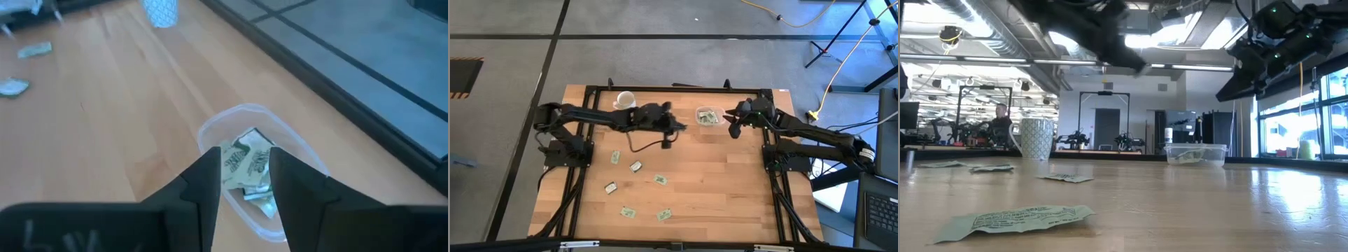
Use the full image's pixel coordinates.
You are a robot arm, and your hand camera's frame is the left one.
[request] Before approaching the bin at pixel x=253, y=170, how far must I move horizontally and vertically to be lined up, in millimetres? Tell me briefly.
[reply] Go 19 mm right and 70 mm down.
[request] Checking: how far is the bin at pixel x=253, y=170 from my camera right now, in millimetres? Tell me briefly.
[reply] Depth: 236 mm.
